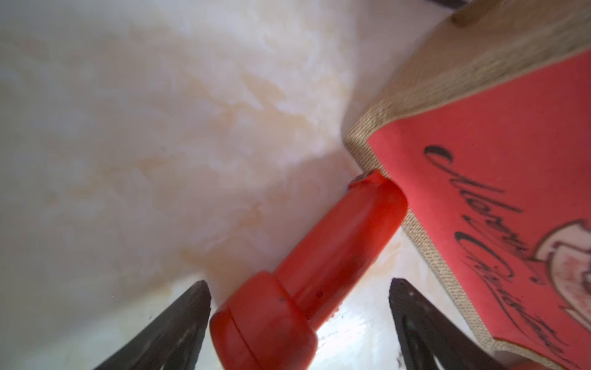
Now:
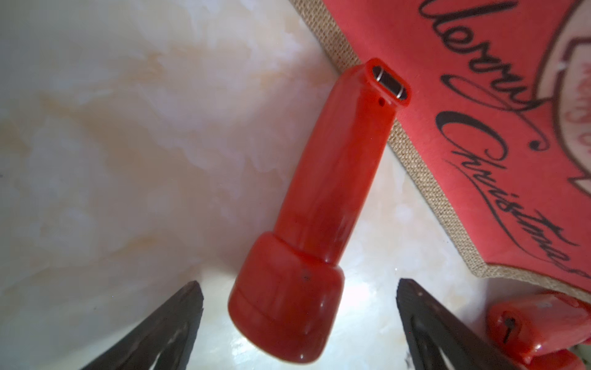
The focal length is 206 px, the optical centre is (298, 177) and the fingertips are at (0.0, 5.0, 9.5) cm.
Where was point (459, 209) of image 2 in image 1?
[471, 295]
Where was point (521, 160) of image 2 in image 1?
[523, 283]
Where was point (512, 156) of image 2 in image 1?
[517, 278]
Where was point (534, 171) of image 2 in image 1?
[534, 292]
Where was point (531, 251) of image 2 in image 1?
[532, 338]
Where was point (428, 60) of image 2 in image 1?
[451, 201]
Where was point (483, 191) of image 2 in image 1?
[492, 288]
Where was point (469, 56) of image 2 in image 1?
[486, 217]
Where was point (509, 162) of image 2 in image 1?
[514, 280]
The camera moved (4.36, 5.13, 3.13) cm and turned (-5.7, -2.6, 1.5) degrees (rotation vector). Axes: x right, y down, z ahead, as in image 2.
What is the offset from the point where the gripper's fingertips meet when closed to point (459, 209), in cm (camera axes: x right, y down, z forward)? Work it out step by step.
In image 1: (471, 295)
Lens distortion: small, but non-square pixels can throw off triangulation
Depth by eye ≈ 14.6 cm
Right of the camera ≈ 11.4 cm
Down from the camera ≈ 2.1 cm
From the fingertips = (right, down, depth) - fingertips = (11.4, 2.1, 14.6) - (0.0, 5.0, 9.5) = (11.4, -2.9, 5.1) cm
Between the fingers? no
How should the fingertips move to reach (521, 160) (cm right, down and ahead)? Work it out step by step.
In image 1: (523, 283)
Lens distortion: small, but non-square pixels can throw off triangulation
Depth by eye ≈ 9.6 cm
Right of the camera = (x - centre x) × depth / focal length = (521 - 298) × 9.6 / 206 = 10.4 cm
Down from the camera = (y - centre y) × depth / focal length = (160 - 177) × 9.6 / 206 = -0.8 cm
From the fingertips = (right, down, depth) - fingertips = (10.4, -0.8, 9.6) - (0.0, 5.0, 9.5) = (10.4, -5.8, 0.1) cm
Between the fingers? no
